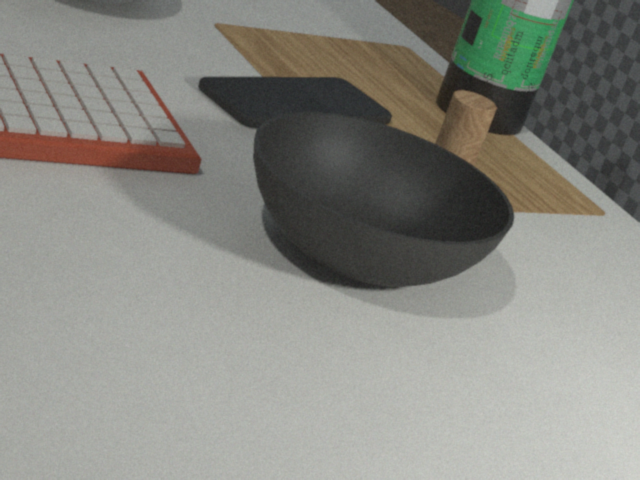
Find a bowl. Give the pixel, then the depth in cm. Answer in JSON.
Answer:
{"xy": [377, 195], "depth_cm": 82.7}

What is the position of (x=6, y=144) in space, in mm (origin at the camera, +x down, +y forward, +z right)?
(-55, 748, -182)

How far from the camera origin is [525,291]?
80.6 cm

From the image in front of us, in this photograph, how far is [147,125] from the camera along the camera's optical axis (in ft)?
2.70

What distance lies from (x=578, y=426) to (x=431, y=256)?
0.12 metres

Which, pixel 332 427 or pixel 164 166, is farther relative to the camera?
pixel 164 166

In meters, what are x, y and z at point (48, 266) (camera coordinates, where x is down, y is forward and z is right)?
(0.014, 0.664, -0.140)

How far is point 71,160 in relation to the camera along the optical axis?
77.1cm

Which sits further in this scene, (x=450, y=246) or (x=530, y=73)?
(x=530, y=73)

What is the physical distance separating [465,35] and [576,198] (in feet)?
0.54

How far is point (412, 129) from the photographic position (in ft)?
3.28

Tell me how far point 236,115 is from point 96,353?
0.33 meters

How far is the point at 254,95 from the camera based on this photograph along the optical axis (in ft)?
3.08

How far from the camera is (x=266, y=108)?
0.92 meters

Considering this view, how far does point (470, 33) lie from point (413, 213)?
0.858ft

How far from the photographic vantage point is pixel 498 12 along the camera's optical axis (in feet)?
3.30

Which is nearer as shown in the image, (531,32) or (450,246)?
(450,246)

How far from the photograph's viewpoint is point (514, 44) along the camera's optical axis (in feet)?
3.31
